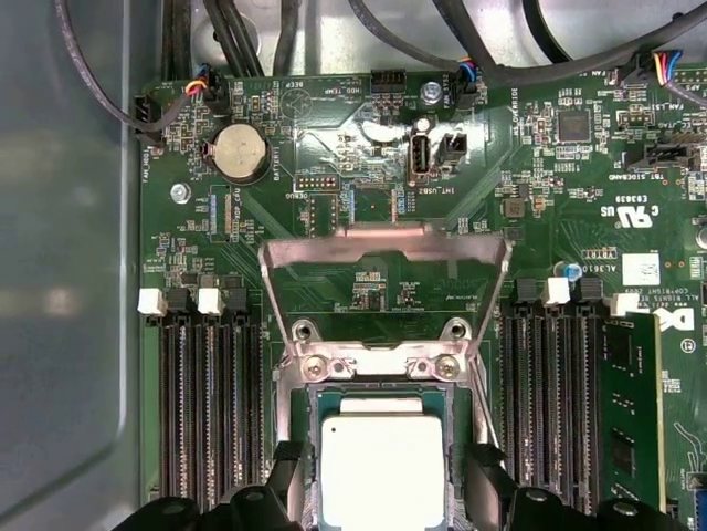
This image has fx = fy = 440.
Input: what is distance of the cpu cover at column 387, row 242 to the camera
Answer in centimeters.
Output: 16.1 cm from the camera.
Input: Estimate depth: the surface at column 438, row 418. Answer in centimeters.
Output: 15.3 cm from the camera.
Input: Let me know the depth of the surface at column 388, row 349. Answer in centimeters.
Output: I'd say 15.6 cm.
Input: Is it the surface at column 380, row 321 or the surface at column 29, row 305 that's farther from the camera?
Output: The surface at column 380, row 321 sits farther back.
